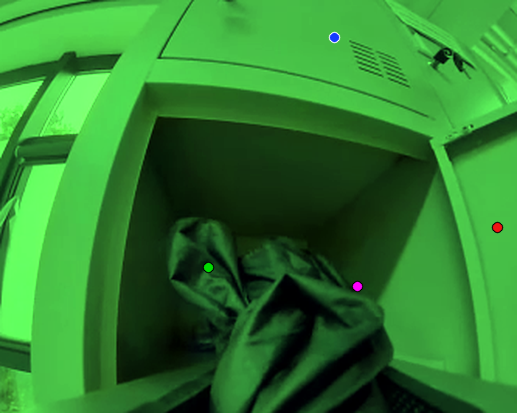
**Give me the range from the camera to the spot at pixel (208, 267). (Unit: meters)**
around 0.115 metres

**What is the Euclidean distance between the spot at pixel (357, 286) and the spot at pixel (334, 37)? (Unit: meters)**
around 0.331 metres

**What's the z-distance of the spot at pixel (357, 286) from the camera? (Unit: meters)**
around 0.323 metres

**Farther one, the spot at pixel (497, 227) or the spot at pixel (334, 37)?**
the spot at pixel (334, 37)

